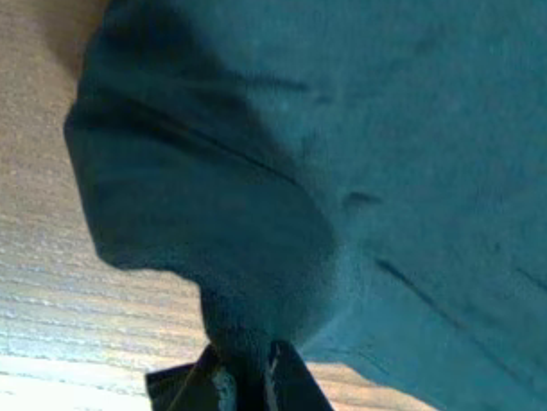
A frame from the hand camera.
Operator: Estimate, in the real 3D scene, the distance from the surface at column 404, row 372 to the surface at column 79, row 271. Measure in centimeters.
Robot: Roughly 18.4 cm.
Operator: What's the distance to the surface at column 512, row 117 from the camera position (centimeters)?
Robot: Roughly 36.5 cm.
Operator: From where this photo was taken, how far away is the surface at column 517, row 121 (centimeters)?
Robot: Roughly 36.7 cm.
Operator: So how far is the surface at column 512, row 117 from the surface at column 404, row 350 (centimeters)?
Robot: Roughly 15.9 cm.
